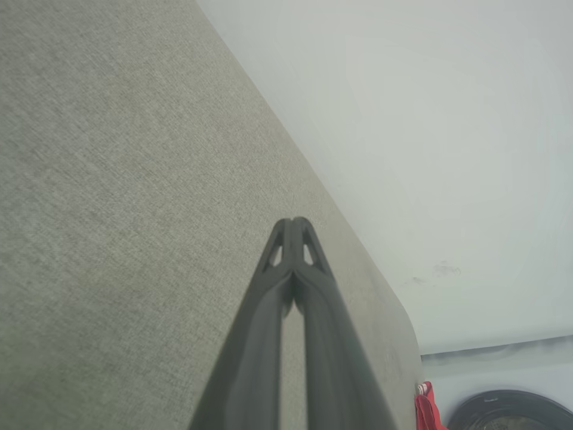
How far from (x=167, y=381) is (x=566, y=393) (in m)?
1.32

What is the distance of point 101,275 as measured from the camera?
0.16m

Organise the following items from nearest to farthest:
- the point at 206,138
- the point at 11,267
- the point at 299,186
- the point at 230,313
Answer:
the point at 11,267
the point at 230,313
the point at 206,138
the point at 299,186

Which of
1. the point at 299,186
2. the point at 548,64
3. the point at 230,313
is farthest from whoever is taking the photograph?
the point at 548,64

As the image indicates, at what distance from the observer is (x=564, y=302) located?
0.88m

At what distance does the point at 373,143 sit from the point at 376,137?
0.01 meters

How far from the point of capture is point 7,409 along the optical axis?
4.69 inches

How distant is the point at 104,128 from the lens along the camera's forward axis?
0.609ft

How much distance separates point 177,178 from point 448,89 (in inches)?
21.45

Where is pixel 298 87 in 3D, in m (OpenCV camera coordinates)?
(0.023, -0.258, 0.582)

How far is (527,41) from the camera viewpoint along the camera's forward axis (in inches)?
18.08

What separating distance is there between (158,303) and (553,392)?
1327 millimetres

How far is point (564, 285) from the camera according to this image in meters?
0.83

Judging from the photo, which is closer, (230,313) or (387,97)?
(230,313)

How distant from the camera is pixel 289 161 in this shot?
1.306 feet

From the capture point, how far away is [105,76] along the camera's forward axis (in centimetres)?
19.8

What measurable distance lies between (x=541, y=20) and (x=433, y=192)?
0.38 metres

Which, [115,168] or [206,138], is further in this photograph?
[206,138]

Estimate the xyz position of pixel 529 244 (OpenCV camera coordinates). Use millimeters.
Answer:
(664, 82, 748)

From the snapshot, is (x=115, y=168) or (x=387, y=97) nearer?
(x=115, y=168)

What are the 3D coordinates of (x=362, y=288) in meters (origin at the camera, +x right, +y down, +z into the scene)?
(0.119, 0.115, 0.458)

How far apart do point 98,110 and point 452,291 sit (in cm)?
103.5

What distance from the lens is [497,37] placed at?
0.46 meters
